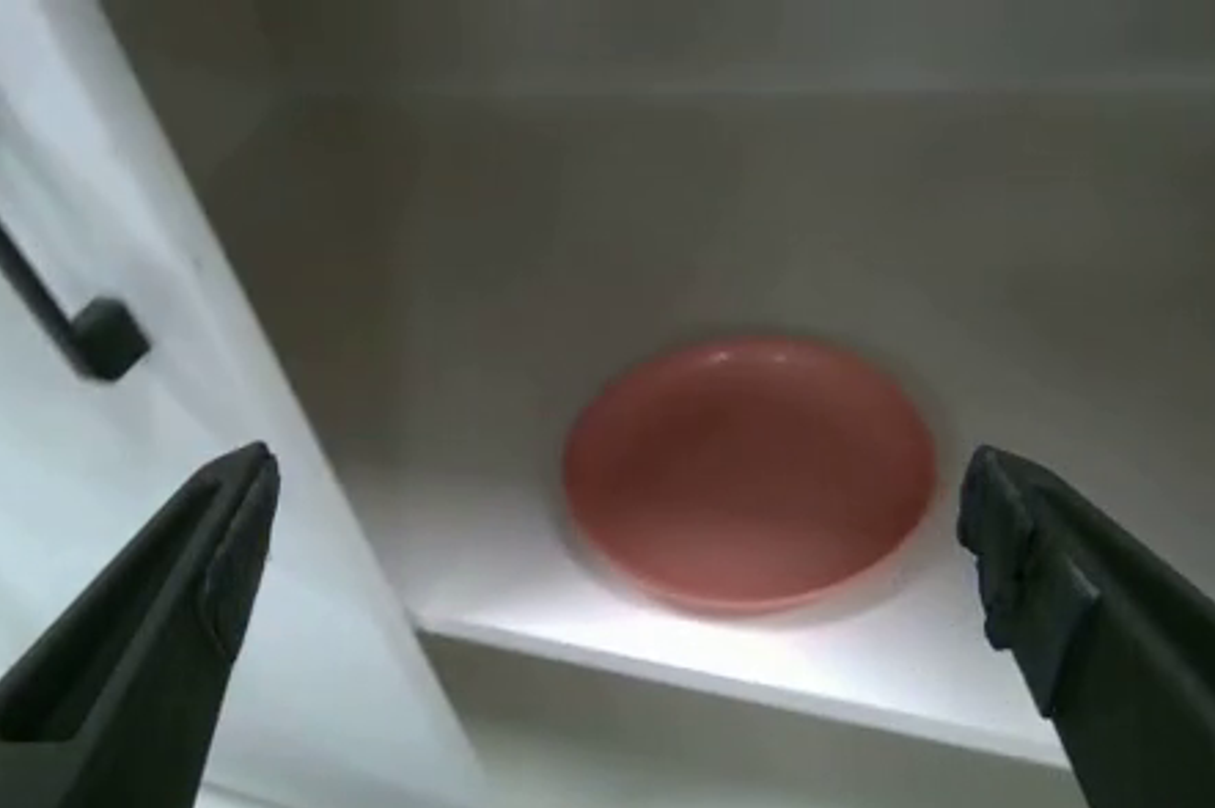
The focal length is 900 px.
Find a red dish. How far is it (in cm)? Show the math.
Location: (751, 476)
Endpoints: (564, 475), (935, 475)
Span in the image = 935 − 564 = 371 px
Physical span ≈ 16.7 cm
Distance = focal length × physical span / span in the image = 900 × 16.7 / 371 = 40.5 cm
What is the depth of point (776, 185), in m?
0.554
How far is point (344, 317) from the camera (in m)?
0.568
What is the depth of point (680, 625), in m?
0.394
